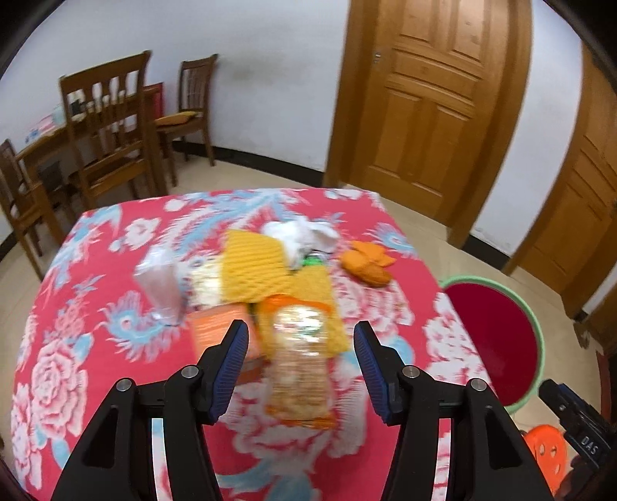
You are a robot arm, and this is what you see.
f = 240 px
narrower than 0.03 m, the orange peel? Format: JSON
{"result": false}

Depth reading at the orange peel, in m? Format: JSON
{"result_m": 0.246}

